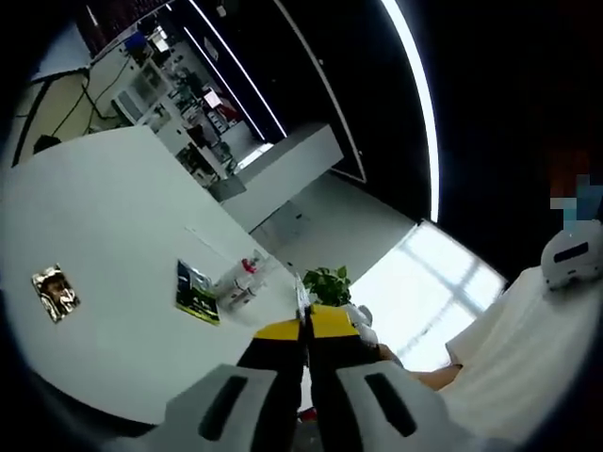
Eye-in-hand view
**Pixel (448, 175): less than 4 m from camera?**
Yes.

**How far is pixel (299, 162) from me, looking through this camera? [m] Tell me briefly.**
3.11 m from the camera.

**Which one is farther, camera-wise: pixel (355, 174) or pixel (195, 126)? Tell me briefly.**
Pixel (355, 174) is the farther one.

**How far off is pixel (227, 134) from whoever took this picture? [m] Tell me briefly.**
Close to 4.96 m.

